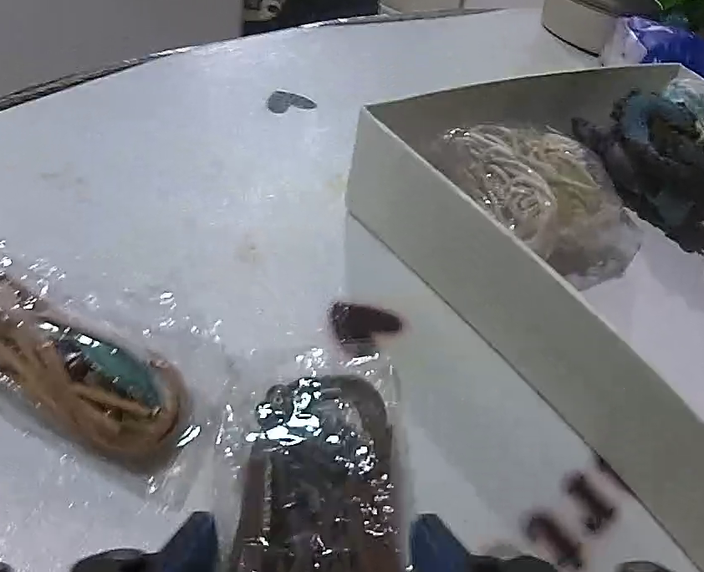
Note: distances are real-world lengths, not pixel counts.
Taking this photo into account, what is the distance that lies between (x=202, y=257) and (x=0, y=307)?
8.4cm

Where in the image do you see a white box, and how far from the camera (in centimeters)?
[485,275], 21.9 centimeters

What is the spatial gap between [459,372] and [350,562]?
0.101m

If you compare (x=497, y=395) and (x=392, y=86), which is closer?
(x=497, y=395)

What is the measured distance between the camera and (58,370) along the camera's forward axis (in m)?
0.175

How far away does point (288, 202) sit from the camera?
0.917 ft

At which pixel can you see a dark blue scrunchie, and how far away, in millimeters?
[669, 166], 290 millimeters

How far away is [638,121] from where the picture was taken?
30.8cm

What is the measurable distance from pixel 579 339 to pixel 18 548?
183mm

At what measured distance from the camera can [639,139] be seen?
30.0cm

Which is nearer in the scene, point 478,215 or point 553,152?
point 478,215

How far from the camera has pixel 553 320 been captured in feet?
0.651

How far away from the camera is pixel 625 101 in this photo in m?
0.317

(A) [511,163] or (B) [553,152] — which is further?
(B) [553,152]

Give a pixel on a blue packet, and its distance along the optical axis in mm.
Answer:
[677, 49], 426 mm

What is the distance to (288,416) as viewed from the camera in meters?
0.162

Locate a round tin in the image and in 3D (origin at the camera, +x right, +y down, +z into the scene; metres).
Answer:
(594, 7), at (0.217, -0.256, 0.493)

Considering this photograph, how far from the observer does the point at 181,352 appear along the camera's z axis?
0.209 m

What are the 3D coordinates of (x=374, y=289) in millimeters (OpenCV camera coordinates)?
(9, 1, 246)

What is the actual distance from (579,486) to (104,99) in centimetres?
31.1

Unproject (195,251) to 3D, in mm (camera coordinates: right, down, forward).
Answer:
(-63, -15, 247)
